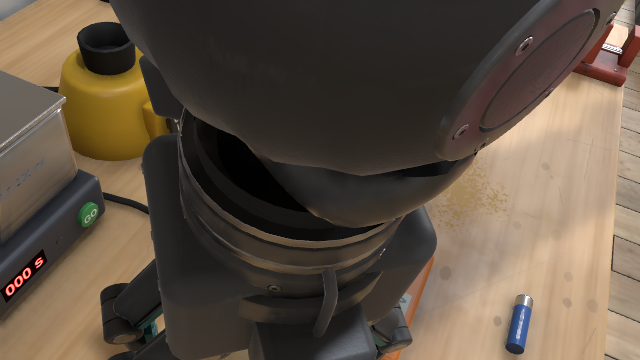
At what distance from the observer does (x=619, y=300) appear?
1.493 metres

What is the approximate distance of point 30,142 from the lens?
37.5cm

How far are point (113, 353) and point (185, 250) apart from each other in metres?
0.294

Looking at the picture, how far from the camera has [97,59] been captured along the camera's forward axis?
48.3 cm

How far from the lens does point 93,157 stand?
523 millimetres

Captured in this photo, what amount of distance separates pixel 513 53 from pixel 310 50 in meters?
0.025

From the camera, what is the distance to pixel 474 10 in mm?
64

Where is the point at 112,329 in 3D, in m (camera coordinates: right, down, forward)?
(-0.085, 0.061, 0.232)

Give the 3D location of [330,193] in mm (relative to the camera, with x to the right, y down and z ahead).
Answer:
(2, 3, 117)

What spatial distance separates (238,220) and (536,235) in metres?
0.458

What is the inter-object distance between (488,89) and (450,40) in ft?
0.036

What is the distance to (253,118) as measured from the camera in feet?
0.260

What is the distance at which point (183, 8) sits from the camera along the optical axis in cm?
7.1

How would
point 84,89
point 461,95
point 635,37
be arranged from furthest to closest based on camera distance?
1. point 635,37
2. point 84,89
3. point 461,95

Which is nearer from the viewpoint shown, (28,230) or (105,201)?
(28,230)

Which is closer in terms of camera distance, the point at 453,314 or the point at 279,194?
the point at 279,194

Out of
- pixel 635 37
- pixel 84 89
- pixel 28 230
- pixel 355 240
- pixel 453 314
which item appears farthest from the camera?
pixel 635 37

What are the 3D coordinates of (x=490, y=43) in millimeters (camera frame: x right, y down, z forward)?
(20, -16, 67)

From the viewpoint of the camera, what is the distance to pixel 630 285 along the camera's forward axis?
1532 millimetres

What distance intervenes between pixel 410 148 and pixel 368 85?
1.6 cm

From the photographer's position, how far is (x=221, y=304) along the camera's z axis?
150mm

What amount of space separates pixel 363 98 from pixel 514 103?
2.8cm

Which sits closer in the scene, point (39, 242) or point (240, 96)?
point (240, 96)
